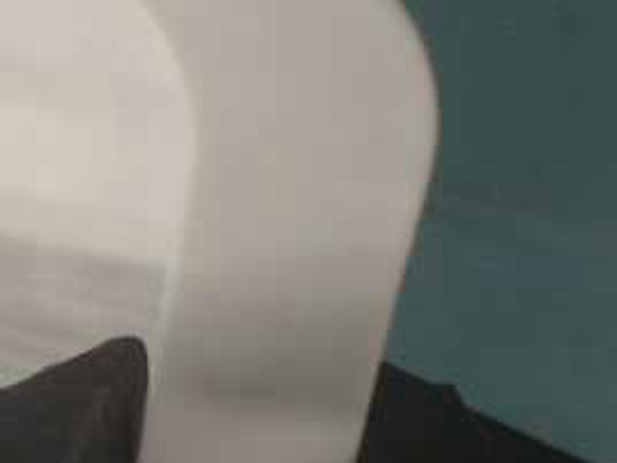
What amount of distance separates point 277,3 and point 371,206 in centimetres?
1.7

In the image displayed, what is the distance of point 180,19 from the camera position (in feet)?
0.36

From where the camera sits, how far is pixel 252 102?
0.11 m

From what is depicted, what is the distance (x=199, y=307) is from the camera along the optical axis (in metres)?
0.12

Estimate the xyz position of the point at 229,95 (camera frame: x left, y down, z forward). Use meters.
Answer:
(0.006, -0.010, 0.111)

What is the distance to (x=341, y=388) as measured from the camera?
0.395 feet

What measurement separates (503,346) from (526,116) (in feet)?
0.13

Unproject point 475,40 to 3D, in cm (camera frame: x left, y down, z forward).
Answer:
(-2.4, -2.8, 22.3)

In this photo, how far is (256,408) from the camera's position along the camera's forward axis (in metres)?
0.12

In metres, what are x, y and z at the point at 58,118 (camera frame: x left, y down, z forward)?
(0.039, -0.018, 0.235)

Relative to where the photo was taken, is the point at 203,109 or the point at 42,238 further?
the point at 42,238

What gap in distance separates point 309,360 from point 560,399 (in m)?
0.14

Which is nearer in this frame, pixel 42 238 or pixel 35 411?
pixel 35 411

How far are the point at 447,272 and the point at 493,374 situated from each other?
0.065 feet

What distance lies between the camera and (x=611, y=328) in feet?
0.79

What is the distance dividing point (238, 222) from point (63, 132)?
0.13 m

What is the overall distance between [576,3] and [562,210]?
3.2cm

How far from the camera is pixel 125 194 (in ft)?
0.79

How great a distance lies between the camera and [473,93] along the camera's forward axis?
0.23 m

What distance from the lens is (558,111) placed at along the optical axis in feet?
0.74
